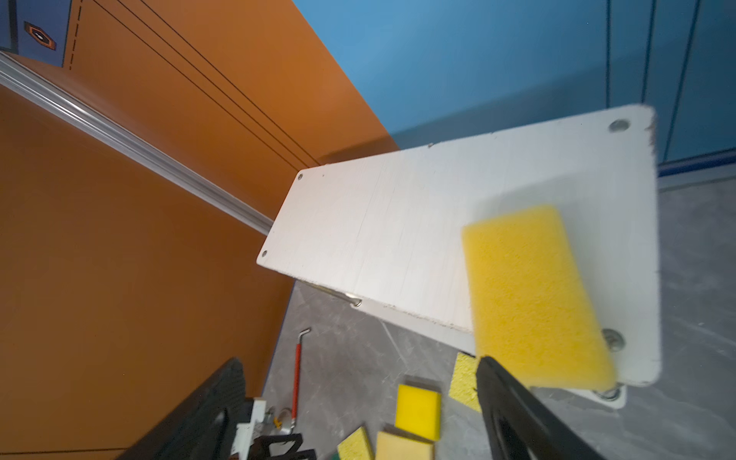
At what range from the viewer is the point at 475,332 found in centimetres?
18.7

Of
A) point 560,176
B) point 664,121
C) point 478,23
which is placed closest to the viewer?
point 560,176

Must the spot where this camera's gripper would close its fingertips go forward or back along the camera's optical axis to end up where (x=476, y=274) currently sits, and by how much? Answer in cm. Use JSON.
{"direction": "forward", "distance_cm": 10.8}

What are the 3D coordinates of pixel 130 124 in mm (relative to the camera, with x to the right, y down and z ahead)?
(-583, -239, 655)

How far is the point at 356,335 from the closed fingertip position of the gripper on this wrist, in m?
0.654

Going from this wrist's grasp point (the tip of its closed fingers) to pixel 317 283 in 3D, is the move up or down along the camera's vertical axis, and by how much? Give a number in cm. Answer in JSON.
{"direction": "down", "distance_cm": 2.5}

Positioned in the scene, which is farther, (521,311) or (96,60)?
(96,60)

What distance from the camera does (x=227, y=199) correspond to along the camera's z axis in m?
0.862

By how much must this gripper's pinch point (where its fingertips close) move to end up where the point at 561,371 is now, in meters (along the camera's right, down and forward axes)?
(0.117, 0.029, 0.055)

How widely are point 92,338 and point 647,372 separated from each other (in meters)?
0.920

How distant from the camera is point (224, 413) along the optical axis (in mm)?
83

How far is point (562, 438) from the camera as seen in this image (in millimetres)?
60

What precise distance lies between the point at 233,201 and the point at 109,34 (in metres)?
0.482

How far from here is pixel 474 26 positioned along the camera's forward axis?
1.119 feet

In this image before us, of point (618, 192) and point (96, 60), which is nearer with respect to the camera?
point (618, 192)

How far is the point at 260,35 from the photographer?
0.407 m

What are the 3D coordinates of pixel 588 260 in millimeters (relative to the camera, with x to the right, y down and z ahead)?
(162, 24, 183)

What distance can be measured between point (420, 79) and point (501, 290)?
0.348 meters

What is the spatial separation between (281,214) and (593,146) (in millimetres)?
466

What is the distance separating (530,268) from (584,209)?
6.9 centimetres

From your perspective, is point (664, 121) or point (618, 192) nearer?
point (618, 192)

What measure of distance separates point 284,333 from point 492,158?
850 mm

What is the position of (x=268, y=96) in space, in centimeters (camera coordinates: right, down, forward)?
(-17.8, -23.2, 50.2)

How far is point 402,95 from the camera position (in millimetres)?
443

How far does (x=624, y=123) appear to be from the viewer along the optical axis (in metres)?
0.208

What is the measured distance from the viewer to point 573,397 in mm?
403

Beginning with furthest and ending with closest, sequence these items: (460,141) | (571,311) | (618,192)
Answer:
(460,141)
(618,192)
(571,311)
